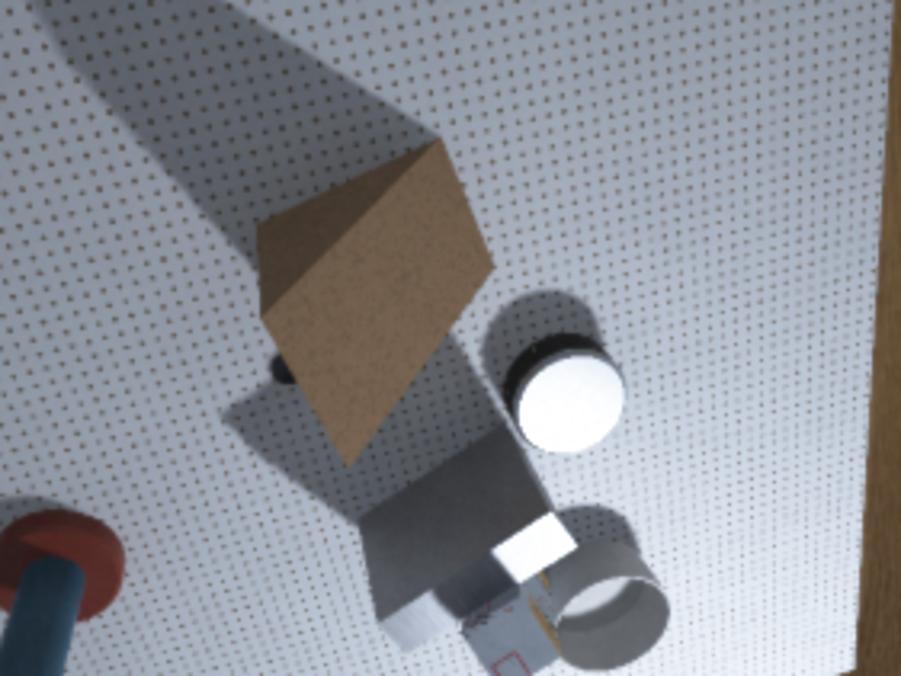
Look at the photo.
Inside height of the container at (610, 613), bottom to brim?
4.3 centimetres

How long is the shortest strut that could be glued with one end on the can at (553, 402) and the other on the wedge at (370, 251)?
6.4 centimetres

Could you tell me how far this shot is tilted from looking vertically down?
29 degrees

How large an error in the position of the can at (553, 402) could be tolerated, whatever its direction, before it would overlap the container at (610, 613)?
11.4 centimetres

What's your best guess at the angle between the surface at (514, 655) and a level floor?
28 degrees

